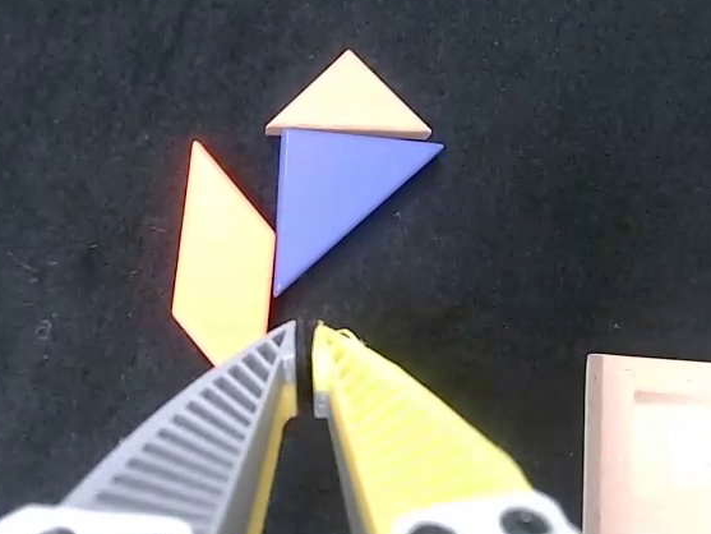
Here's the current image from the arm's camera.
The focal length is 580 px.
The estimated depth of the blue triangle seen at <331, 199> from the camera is 16 cm.
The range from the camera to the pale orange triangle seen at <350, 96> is 17 cm.
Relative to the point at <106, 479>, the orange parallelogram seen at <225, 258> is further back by 7 cm.
